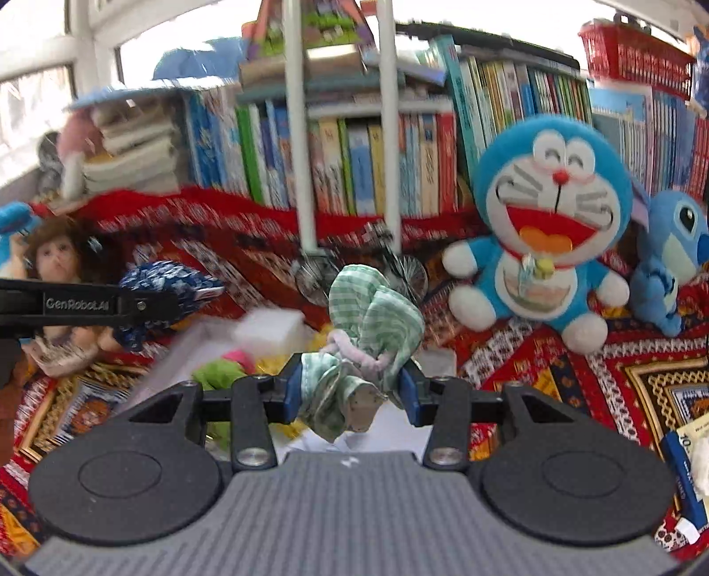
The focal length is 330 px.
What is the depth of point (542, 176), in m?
0.245
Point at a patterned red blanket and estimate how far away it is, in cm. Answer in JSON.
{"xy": [553, 354], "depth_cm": 31.2}
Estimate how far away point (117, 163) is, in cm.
36.5
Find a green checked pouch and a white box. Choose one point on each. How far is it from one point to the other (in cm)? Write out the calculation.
Green checked pouch: at (372, 323), depth ≈ 13.2 cm
White box: at (265, 332), depth ≈ 30.2 cm
Gap across the image ≈ 9.4 cm
Depth gap = 30.2 − 13.2 = 17.0 cm
Total distance = √(gap across the image² + depth gap²) = √(9.4² + 17.0²) = 19.4 cm
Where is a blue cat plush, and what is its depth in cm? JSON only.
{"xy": [545, 221], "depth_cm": 26.3}
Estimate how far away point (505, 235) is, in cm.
30.4
